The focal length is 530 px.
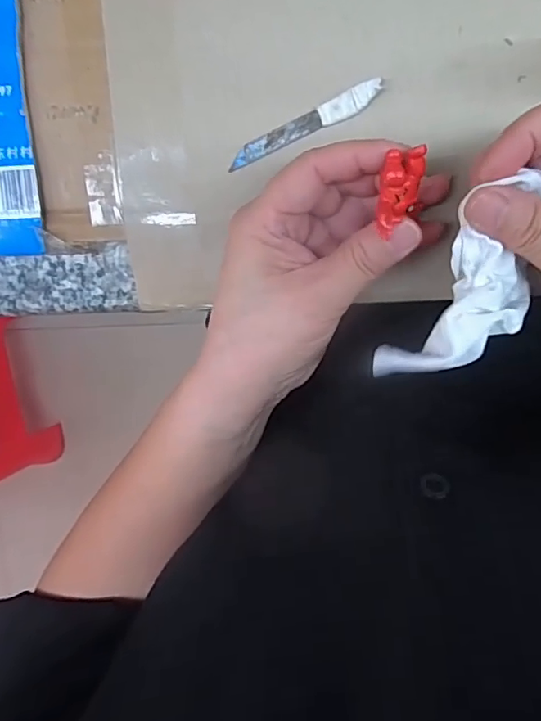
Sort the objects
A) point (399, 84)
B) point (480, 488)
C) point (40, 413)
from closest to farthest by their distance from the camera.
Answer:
point (480, 488)
point (399, 84)
point (40, 413)

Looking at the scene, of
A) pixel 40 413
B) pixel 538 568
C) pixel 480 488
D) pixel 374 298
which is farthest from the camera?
pixel 40 413

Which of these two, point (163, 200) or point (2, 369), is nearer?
point (163, 200)

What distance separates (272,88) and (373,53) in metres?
0.051

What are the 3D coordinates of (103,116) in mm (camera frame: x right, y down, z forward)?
(-83, -124, 264)

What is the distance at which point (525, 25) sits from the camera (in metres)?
0.216

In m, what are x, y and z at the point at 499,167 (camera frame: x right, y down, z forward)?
(0.084, -0.071, 0.180)

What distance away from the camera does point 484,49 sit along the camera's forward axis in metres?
0.222

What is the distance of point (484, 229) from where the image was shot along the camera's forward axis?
18.8 centimetres

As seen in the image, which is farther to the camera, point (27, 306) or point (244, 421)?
point (27, 306)

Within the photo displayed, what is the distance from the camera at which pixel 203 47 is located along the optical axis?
246mm

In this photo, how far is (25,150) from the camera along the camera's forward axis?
0.893 feet

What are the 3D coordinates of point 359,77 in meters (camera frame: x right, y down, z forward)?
(0.042, -0.134, 0.233)

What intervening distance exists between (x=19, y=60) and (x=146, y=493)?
0.223 meters

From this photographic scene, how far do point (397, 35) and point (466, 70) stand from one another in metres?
0.036

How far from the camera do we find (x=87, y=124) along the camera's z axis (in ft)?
0.875

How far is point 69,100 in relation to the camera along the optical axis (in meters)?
0.266

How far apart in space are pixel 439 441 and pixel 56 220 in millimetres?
218

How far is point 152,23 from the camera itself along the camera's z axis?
0.810 ft

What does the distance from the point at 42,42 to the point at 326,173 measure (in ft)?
0.547

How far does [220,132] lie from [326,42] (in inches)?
2.61

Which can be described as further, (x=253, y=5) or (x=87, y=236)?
(x=87, y=236)

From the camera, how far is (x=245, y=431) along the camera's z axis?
10.50 inches
